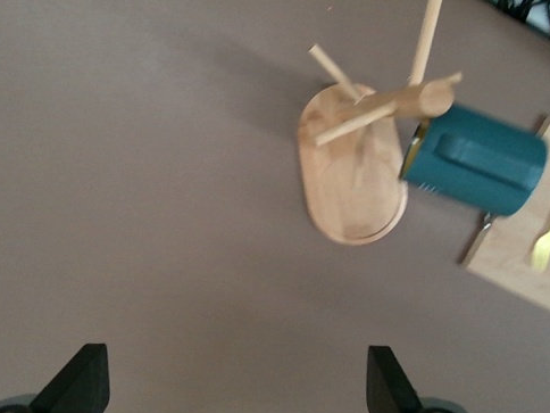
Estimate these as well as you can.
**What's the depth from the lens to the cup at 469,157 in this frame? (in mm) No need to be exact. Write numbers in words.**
three hundred fifty-one millimetres

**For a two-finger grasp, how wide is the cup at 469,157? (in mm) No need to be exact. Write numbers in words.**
seventy-two millimetres

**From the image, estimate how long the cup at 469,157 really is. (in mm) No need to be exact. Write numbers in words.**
one hundred two millimetres

